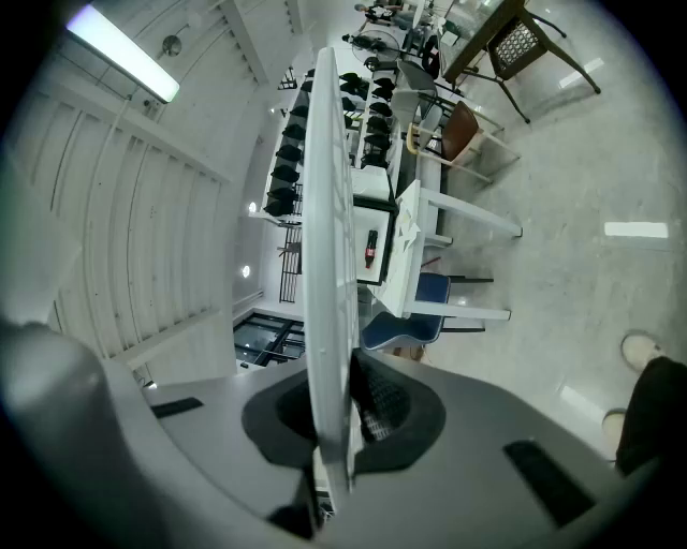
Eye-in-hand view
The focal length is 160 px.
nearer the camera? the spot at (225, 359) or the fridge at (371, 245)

The fridge at (371, 245)

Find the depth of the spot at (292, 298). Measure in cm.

Approx. 585 centimetres

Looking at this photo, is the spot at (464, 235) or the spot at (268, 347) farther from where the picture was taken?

The spot at (268, 347)

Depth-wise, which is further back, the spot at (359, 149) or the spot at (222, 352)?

The spot at (222, 352)

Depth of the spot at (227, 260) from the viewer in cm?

Approx. 205 centimetres

